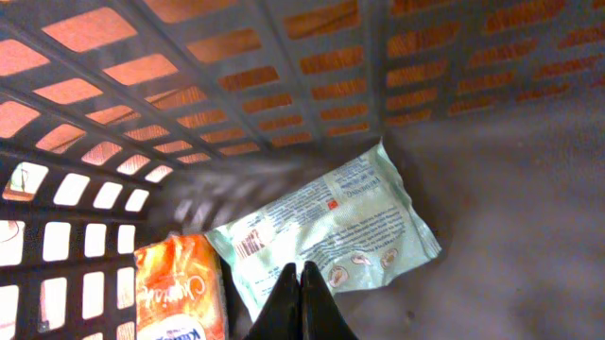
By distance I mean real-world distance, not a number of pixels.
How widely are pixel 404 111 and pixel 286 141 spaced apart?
0.241ft

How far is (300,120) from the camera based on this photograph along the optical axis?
0.17 metres

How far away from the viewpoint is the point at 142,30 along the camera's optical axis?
0.10 metres

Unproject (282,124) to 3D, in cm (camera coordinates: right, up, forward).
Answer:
(-1.2, 2.6, 17.5)

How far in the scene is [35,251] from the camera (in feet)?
0.52

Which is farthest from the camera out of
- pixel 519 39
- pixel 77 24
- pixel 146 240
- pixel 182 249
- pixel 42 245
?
pixel 146 240

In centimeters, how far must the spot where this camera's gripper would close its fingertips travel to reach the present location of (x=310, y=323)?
3.2

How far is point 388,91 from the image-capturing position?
15.4 cm

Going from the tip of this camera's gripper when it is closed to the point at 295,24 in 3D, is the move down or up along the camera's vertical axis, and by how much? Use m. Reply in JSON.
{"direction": "up", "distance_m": 0.084}

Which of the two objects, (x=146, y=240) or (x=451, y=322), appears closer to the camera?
(x=451, y=322)

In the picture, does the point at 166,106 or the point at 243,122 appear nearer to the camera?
the point at 166,106

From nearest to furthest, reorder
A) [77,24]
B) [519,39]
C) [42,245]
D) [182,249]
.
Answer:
1. [77,24]
2. [519,39]
3. [42,245]
4. [182,249]

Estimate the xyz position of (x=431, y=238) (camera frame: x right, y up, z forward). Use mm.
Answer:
(73, -39, 174)

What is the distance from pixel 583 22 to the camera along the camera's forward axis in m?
0.12

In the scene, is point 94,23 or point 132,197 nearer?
point 94,23

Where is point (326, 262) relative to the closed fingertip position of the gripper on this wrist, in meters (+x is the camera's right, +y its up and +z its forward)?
(0.015, -0.020, 0.085)

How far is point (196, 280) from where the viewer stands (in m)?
0.19

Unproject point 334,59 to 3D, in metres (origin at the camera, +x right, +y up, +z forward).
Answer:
(0.013, 0.046, 0.126)

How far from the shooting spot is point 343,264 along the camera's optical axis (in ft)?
0.59

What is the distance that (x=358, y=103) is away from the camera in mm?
162

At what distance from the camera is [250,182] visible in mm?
223

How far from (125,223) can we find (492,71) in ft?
0.78

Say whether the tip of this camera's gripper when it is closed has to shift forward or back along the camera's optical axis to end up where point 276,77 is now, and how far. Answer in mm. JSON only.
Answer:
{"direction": "forward", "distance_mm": 39}

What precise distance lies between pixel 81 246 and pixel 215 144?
0.10 meters

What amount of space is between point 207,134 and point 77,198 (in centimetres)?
8.5

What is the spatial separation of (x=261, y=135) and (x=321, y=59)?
0.07 metres

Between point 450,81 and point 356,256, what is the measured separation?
0.11 metres
